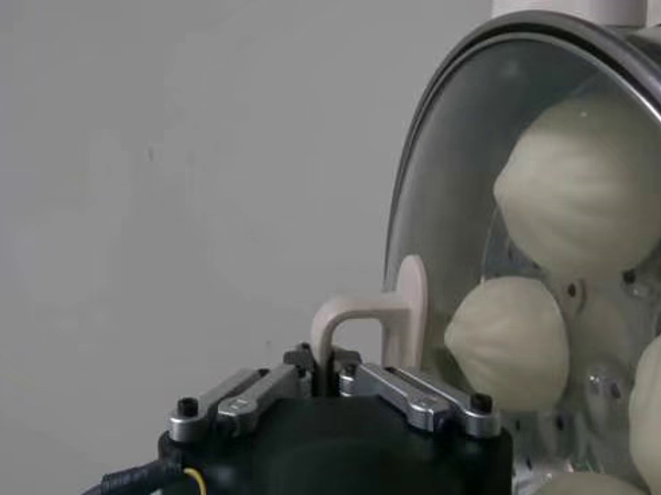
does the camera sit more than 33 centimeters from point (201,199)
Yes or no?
yes

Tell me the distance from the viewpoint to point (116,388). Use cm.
About 51.8 centimeters.

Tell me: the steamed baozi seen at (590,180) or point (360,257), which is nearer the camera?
The steamed baozi seen at (590,180), I think.

